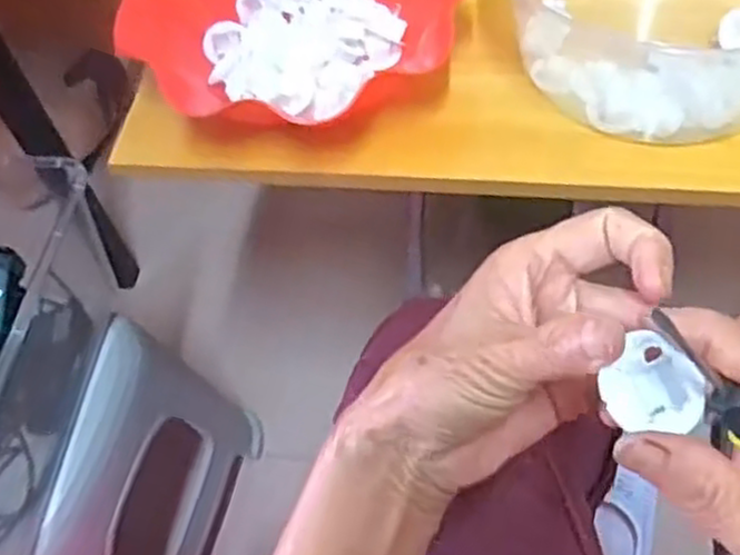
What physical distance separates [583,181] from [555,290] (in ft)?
0.76

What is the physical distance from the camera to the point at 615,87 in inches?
20.06

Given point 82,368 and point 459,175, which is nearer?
point 459,175

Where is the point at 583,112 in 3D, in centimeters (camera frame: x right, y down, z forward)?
(13.9, -10.7, 52.1)

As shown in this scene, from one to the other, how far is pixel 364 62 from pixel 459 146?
0.307 ft

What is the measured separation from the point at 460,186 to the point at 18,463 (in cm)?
40.5

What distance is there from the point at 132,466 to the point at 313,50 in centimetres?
39.0

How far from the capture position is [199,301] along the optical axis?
1.07 metres

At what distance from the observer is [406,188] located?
1.691ft

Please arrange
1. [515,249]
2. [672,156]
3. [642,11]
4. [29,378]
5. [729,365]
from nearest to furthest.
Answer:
[729,365], [515,249], [672,156], [642,11], [29,378]

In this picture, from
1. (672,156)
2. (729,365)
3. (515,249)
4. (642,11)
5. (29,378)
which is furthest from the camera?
(29,378)

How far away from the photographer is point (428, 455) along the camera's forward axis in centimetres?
29.9

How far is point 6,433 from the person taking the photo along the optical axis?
0.65 metres

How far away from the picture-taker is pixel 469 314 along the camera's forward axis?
0.970 feet

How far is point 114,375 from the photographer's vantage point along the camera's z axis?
2.317ft

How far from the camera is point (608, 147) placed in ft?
1.68

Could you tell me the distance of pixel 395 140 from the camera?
20.92 inches

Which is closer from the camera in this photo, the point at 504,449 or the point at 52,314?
the point at 504,449

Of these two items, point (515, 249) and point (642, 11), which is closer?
point (515, 249)

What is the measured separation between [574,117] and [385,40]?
0.14 meters

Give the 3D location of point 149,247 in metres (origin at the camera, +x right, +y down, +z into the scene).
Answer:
(-0.304, -0.044, 1.148)

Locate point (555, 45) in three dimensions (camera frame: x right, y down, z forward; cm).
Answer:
(12.7, -15.8, 54.2)

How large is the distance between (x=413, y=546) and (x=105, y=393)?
45.7 centimetres
